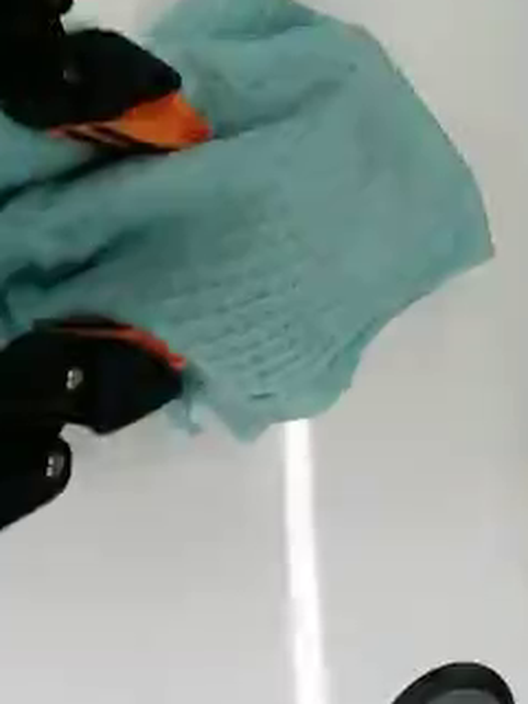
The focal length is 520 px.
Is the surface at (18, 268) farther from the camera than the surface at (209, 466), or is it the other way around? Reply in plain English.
I'd go with the surface at (209, 466).
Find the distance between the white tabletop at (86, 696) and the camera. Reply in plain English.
Roughly 23.6 cm from the viewpoint.
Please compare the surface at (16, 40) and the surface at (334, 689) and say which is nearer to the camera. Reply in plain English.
The surface at (16, 40) is closer.
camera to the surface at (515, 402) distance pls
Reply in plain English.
Looks like 27.4 cm.
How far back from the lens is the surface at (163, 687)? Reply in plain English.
I'd estimate 24.5 cm.
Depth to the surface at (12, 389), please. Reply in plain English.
Around 11.7 cm.
